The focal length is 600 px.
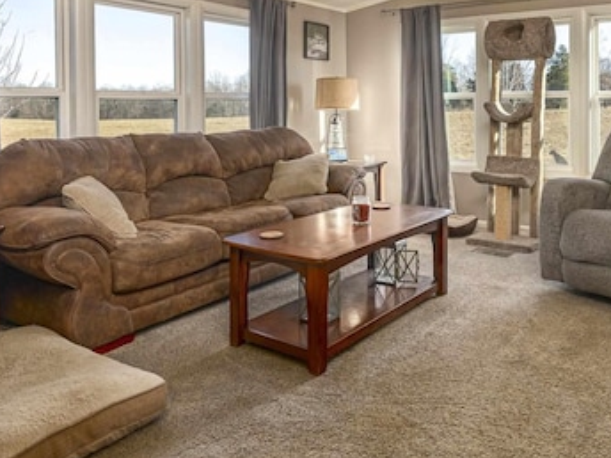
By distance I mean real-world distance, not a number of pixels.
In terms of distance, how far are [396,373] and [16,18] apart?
3.14 metres

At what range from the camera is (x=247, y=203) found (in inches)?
177

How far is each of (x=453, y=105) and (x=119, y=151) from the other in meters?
3.20

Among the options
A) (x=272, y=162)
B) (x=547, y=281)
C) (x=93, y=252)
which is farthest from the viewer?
(x=272, y=162)

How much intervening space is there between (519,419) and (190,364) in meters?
1.41

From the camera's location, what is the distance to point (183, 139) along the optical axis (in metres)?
4.30

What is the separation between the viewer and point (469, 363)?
102 inches

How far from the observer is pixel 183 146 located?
4242 mm

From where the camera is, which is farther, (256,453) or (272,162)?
(272,162)

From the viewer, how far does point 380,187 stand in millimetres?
5662

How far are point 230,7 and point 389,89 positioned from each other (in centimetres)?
180

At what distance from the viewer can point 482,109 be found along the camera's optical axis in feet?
17.9

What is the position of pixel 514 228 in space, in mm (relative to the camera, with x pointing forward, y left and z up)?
(4987, -1790, 7)

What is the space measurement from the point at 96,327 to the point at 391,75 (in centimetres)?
402

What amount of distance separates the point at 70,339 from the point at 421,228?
5.77 ft

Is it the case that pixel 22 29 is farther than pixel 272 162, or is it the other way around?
pixel 272 162

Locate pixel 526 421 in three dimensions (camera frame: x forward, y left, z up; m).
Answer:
(2.10, -0.79, -0.68)

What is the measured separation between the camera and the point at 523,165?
16.3ft

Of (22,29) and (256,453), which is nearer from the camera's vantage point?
(256,453)

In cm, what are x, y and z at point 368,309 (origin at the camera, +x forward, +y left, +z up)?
(311, -33, -41)

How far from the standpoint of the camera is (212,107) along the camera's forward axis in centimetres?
506

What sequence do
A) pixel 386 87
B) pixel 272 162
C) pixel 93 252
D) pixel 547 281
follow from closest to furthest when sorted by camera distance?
pixel 93 252
pixel 547 281
pixel 272 162
pixel 386 87

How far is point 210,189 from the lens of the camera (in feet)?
14.1
